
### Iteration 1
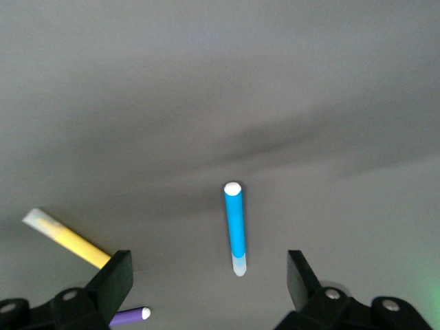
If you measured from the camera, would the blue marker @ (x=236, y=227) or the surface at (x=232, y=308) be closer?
The blue marker @ (x=236, y=227).
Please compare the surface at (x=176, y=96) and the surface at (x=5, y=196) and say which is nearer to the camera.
The surface at (x=176, y=96).
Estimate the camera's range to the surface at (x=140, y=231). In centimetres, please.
28.2 cm.

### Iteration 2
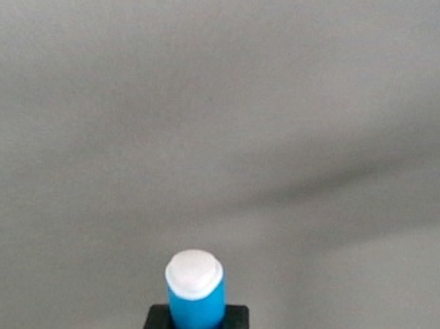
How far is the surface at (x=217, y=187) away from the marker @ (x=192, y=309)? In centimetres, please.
7.6 cm.
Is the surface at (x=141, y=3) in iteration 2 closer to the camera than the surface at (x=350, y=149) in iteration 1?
Yes.
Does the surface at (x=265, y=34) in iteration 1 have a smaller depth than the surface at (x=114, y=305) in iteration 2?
Yes.
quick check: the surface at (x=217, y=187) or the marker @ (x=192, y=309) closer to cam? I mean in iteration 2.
The marker @ (x=192, y=309).
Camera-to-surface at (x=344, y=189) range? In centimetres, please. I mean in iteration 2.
20.9 cm.
